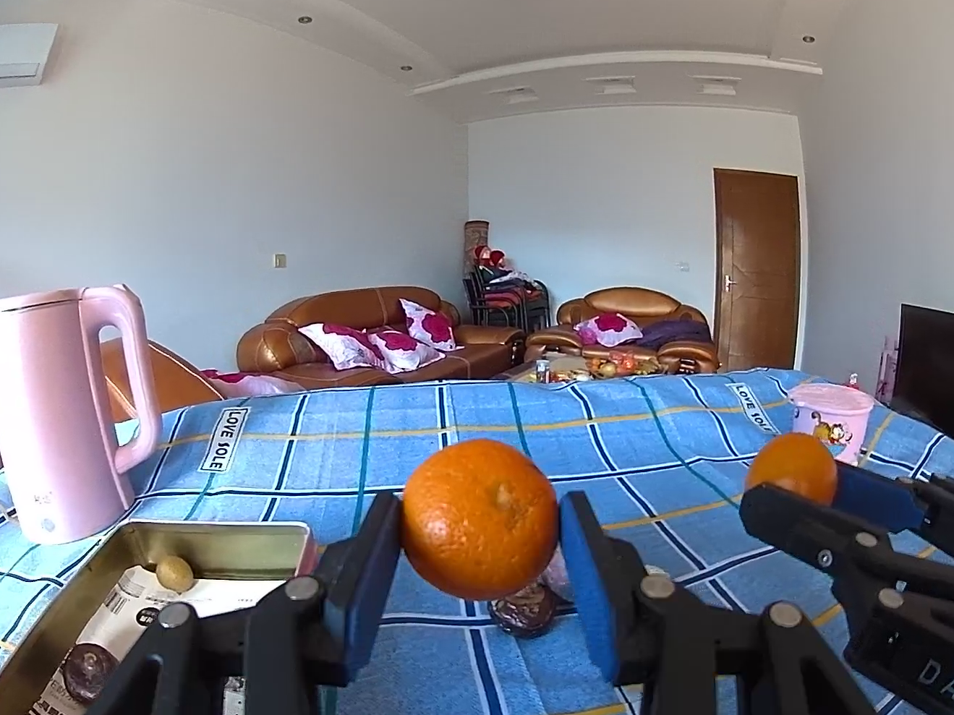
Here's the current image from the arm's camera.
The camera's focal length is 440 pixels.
To line the mandarin at x=480, y=527 up vertically with the small yellowish fruit at x=174, y=574 in the picture, must the mandarin at x=480, y=527 slide to the left?
=> Yes
Suppose the frame gets spun around a half turn. Would the small yellowish fruit at x=174, y=574 then be to the left or right of the mandarin at x=480, y=527?
=> Right
If I flick the open tin box at x=131, y=609 sideways toward whichever left-or-right border of the image is closest, does it go left or right?
=> Left
Hit the open tin box at x=131, y=609 sideways toward the nearest side edge of the frame. Which way is that, left or right?
=> Left
